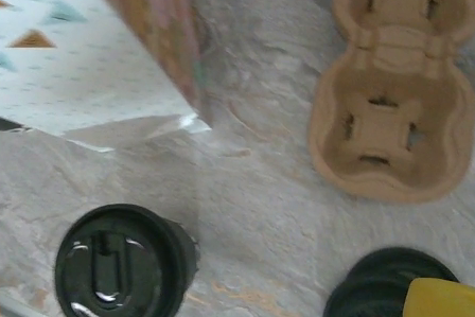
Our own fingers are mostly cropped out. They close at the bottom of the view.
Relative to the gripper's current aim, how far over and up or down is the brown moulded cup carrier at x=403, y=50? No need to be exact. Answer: Right 6 in; up 0 in
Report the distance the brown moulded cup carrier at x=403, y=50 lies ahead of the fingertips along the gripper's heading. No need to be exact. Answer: About 9 in
